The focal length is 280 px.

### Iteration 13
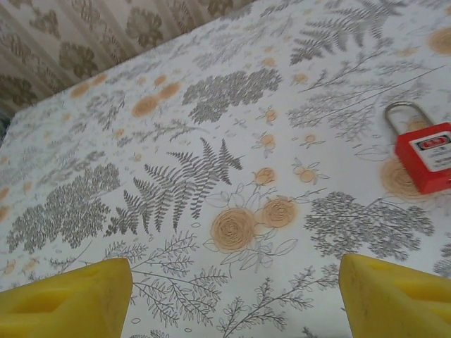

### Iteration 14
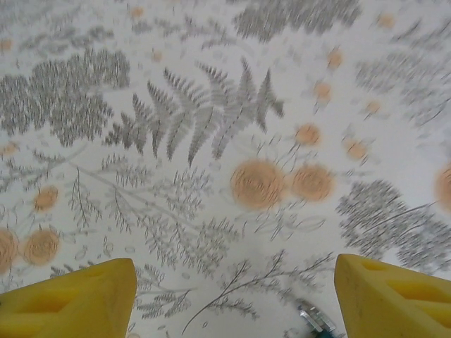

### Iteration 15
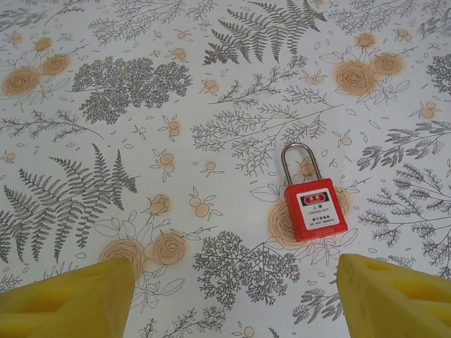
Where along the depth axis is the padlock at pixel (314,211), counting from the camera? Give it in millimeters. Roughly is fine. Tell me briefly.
Roughly 219 mm.
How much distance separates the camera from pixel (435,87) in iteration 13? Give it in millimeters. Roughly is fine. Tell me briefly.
252 mm.
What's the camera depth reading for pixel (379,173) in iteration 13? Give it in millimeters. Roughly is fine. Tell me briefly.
Looks like 223 mm.
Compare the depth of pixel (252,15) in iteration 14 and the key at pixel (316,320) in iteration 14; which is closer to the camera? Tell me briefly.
The key at pixel (316,320) in iteration 14, it seems.
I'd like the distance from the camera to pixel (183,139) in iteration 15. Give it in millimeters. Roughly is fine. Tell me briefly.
Roughly 270 mm.
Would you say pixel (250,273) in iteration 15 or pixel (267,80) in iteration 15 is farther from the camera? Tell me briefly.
Pixel (267,80) in iteration 15 is the farther one.
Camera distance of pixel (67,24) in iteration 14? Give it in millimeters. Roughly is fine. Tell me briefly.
Maybe 293 mm.
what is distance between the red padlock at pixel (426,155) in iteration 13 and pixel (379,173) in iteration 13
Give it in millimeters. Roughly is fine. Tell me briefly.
Just about 35 mm.
